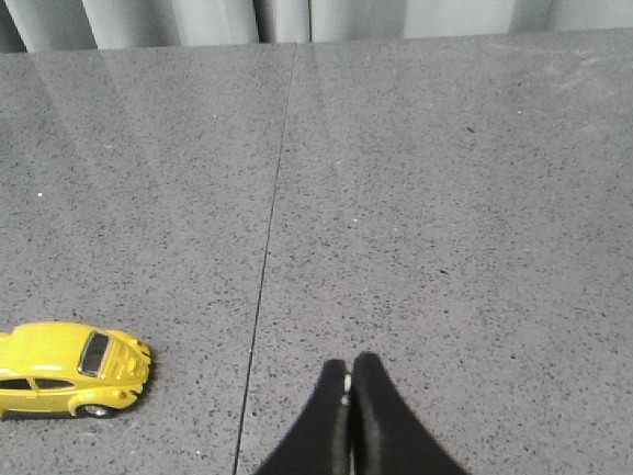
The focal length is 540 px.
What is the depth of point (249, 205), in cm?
41.8
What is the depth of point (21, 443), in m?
0.291
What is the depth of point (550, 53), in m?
0.572
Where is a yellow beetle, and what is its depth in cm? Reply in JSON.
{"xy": [59, 366], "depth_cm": 28.1}
